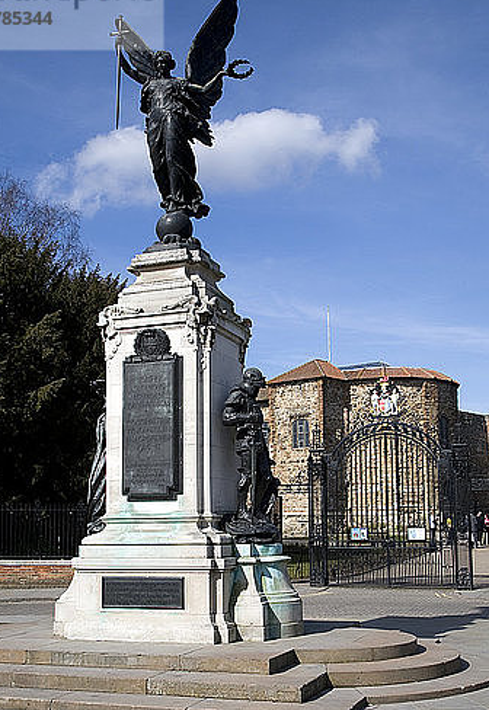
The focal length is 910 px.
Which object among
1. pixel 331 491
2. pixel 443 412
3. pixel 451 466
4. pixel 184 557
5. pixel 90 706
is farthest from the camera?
pixel 443 412

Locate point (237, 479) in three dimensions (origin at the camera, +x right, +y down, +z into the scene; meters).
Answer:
(-0.07, 1.35, 9.83)

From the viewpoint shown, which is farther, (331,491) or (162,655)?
(331,491)

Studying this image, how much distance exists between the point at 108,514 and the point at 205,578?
142 centimetres

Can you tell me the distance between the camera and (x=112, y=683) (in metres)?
7.24

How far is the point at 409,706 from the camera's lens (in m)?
7.14

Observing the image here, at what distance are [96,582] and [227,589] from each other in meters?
1.31

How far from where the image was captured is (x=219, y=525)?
9051 millimetres

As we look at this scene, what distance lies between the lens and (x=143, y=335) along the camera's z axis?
30.8ft

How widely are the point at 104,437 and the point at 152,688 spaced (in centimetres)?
334

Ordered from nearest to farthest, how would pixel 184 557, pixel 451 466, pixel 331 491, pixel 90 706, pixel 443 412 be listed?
1. pixel 90 706
2. pixel 184 557
3. pixel 451 466
4. pixel 331 491
5. pixel 443 412

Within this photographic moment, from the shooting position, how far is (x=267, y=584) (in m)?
8.97

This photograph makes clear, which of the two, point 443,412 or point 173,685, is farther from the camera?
point 443,412

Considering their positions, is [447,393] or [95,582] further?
[447,393]

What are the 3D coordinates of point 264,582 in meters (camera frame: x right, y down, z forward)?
(0.19, 2.26, 8.95)

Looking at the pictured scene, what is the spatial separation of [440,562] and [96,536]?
16.1 m

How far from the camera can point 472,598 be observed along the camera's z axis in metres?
18.9

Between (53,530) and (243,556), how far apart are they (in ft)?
48.1

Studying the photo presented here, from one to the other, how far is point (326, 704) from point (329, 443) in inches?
1824

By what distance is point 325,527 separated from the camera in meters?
21.4

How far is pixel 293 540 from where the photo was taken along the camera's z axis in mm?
43863

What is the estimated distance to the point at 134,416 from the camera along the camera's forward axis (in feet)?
30.5

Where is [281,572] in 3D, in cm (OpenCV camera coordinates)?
(38, 221, 918)
